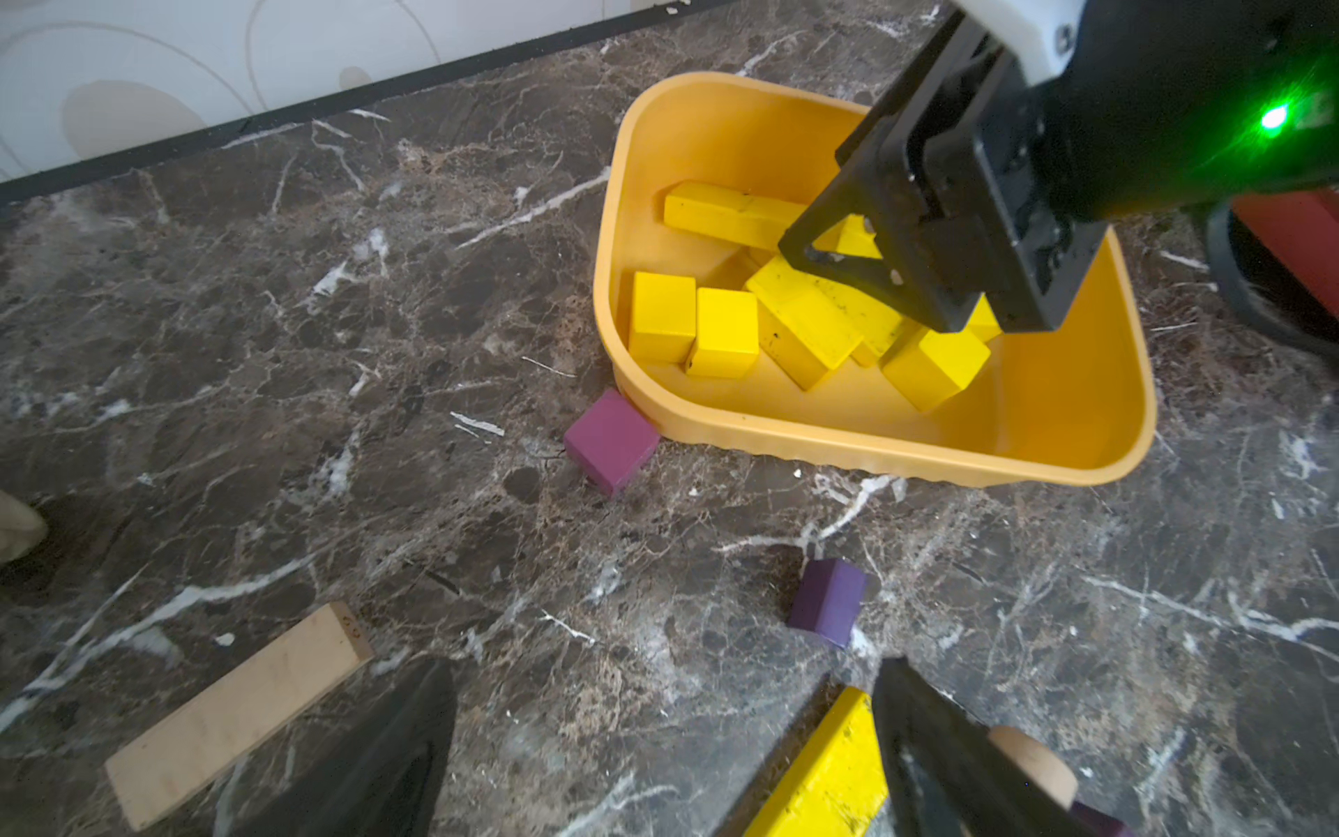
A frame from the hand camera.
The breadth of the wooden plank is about 0.026 m.
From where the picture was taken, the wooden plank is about 0.163 m away.
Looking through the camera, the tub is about 0.173 m away.
